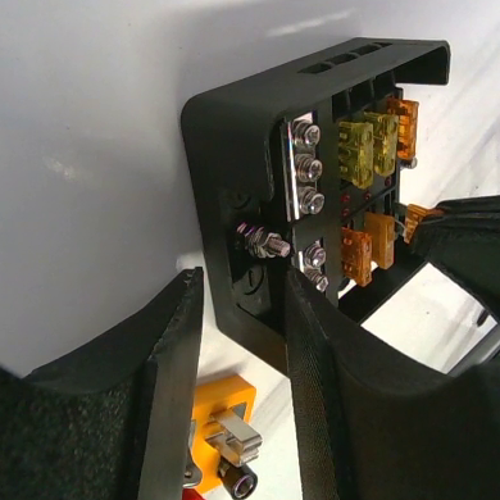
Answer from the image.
- Gripper pointing at the fuse at pixel <355, 244> with under 2 cm of offset from its axis? Return a boolean.
= false
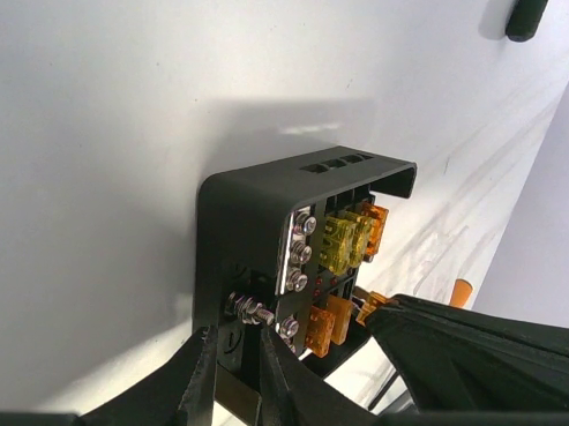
- Gripper pointing at the fuse at pixel <321, 323> with under 2 cm of offset from its axis? Return a boolean.
= false
